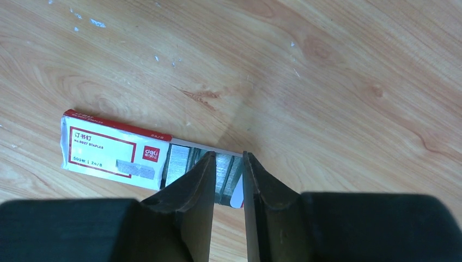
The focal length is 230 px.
- the white-and-red box at (111, 150) offset from gripper (L/R): 7.0 cm left
- depth to the white-and-red box at (111, 150): 15.1 cm
